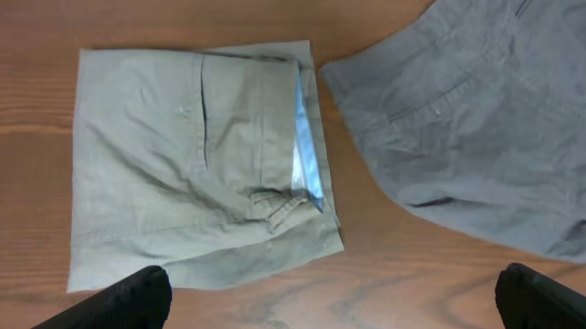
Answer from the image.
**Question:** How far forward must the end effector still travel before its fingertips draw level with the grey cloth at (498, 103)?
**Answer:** 14.4 inches.

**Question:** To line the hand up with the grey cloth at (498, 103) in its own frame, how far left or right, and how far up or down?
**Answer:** Right by 8.3 inches; down by 2.4 inches.

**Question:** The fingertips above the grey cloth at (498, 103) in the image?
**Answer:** No.

